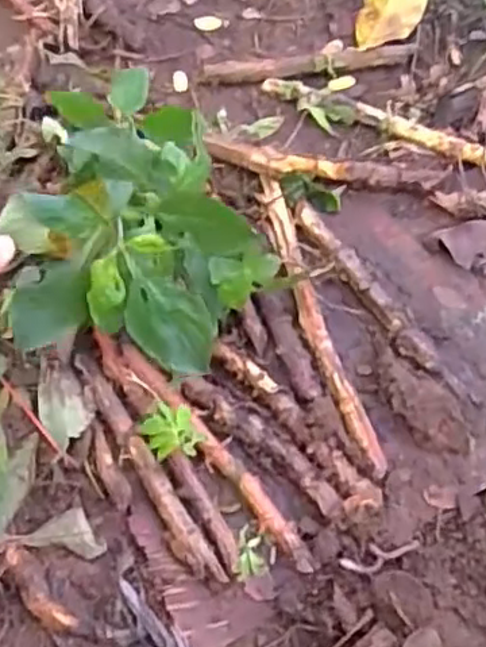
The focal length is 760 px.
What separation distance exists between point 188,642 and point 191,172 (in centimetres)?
38.0

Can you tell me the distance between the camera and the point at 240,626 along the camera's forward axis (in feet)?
2.04

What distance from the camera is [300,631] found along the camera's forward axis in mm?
619

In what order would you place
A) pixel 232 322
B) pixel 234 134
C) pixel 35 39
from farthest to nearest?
pixel 35 39, pixel 234 134, pixel 232 322

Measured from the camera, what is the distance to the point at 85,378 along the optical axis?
707 millimetres

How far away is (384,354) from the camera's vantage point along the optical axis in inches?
26.04

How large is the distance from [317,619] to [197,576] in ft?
0.34

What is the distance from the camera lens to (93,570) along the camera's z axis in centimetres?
64.6

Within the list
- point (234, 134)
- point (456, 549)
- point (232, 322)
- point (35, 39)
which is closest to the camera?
point (456, 549)

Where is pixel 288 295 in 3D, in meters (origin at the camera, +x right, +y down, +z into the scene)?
(0.044, -0.027, 0.718)

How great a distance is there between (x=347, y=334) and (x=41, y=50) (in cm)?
52.7

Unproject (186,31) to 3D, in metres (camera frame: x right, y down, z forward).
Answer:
(-0.065, -0.349, 0.920)

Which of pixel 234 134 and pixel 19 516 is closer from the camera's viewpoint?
pixel 19 516

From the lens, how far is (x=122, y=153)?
0.65 m

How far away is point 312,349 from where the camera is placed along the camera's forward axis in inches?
27.46

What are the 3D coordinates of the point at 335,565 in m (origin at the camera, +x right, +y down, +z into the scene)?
(0.076, 0.197, 0.623)

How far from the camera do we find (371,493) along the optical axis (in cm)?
62.5

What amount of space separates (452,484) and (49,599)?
0.34m

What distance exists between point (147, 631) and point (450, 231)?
1.442ft

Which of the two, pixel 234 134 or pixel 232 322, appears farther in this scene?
pixel 234 134

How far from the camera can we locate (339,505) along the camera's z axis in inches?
24.69

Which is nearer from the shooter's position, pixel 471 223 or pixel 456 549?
pixel 456 549

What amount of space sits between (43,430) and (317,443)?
24.4 cm
